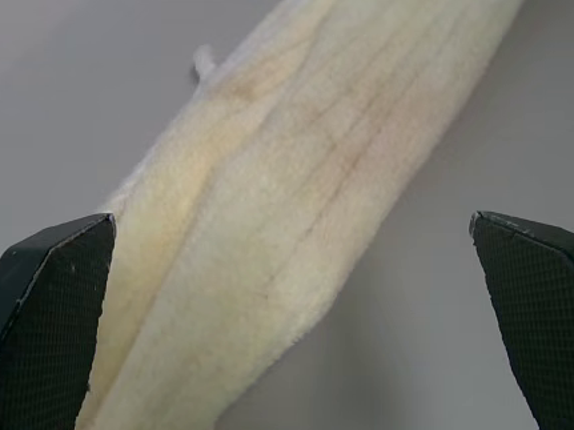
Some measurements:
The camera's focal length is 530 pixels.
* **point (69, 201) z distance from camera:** 21.3 cm
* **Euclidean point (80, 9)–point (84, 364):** 30.1 cm
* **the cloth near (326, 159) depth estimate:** 16.7 cm
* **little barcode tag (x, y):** not found
